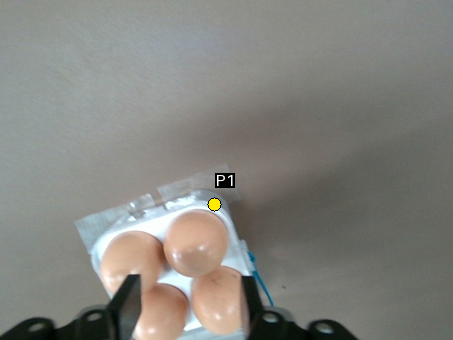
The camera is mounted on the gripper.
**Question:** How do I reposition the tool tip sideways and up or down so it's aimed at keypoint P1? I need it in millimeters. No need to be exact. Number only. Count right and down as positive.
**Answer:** (13, -41)

